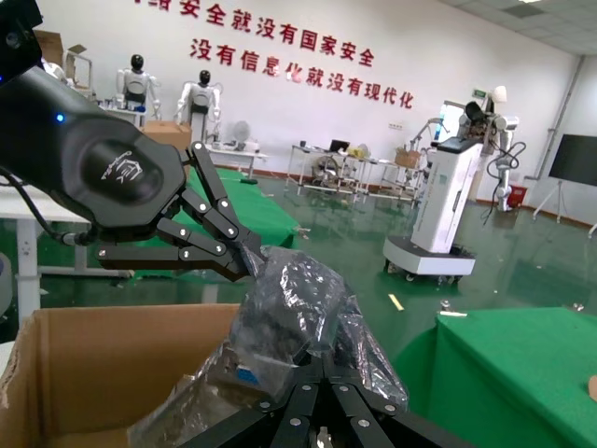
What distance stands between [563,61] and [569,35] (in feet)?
2.240

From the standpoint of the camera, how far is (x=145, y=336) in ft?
1.335

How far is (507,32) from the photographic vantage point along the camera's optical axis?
5.714 meters

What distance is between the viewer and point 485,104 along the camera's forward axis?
9.355 ft

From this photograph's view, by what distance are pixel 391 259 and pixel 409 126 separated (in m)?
3.328

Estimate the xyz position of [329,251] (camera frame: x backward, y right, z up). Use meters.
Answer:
(-3.290, 0.262, -0.226)

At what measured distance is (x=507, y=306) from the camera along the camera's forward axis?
9.135 feet

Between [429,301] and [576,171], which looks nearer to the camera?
[429,301]

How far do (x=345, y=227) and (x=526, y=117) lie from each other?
14.224ft

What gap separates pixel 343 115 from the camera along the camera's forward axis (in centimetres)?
536.9

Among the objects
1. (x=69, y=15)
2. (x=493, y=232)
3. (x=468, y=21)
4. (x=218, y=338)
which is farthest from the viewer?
(x=468, y=21)

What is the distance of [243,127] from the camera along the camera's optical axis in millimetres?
4990

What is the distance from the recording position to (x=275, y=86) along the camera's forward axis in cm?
504.8

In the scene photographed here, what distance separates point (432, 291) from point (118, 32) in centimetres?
457.5

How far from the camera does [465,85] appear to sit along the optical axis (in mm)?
5745

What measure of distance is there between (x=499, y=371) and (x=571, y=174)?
632.4cm

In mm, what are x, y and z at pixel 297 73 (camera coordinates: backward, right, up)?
(-5070, -47, 2129)

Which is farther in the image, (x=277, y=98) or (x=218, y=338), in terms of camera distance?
(x=277, y=98)

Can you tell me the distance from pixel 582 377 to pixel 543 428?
0.658 ft

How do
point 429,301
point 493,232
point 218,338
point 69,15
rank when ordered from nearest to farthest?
point 218,338, point 429,301, point 69,15, point 493,232

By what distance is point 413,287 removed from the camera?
287.2 cm

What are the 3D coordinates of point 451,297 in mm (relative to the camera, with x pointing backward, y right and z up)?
(-2788, 1153, -543)

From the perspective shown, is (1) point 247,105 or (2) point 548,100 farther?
(2) point 548,100
